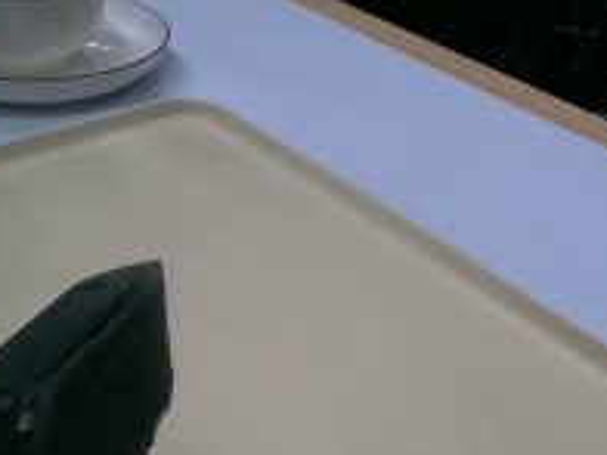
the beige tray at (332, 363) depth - 11 inches
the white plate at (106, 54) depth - 20 inches
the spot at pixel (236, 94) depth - 20 inches
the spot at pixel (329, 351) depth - 12 inches
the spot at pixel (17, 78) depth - 17 inches
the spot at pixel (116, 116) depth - 17 inches
